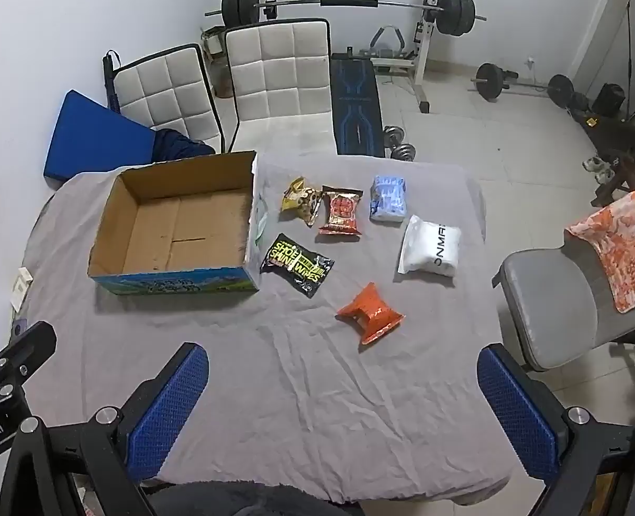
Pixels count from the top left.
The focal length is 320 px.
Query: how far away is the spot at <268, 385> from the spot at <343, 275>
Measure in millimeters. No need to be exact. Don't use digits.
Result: two hundred thirty-six millimetres
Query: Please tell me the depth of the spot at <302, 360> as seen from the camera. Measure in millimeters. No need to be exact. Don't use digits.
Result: five hundred fifteen millimetres
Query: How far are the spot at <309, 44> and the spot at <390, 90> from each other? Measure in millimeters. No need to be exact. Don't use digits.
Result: one thousand one hundred eighty-eight millimetres
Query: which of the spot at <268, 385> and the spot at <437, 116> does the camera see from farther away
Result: the spot at <437, 116>
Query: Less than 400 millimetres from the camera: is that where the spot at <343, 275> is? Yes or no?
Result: no
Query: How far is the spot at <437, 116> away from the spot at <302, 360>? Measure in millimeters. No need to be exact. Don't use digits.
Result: one thousand eight hundred ninety-seven millimetres
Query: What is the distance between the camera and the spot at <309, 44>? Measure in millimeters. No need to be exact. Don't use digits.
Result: nine hundred ninety-three millimetres
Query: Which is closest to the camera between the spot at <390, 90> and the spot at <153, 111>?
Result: the spot at <153, 111>
